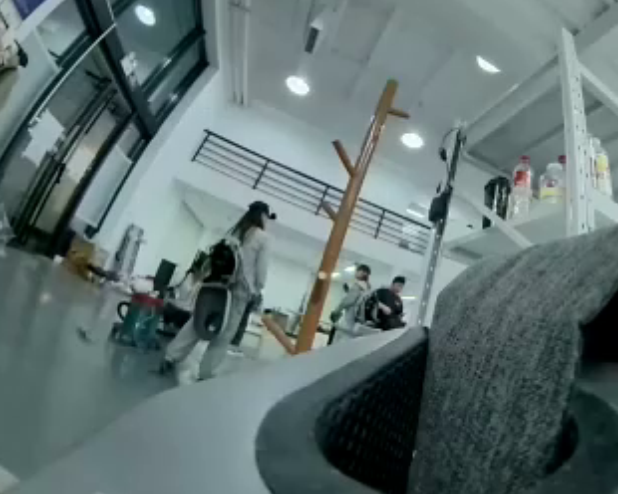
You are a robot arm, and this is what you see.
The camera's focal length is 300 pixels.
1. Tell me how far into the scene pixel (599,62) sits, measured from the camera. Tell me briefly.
Maybe 3.1 ft.
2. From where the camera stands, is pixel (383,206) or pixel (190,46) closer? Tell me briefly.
Pixel (190,46) is nearer.
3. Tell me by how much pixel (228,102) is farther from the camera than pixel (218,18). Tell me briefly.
That's about 7.5 ft.
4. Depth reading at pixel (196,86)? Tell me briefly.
Close to 17.5 ft.
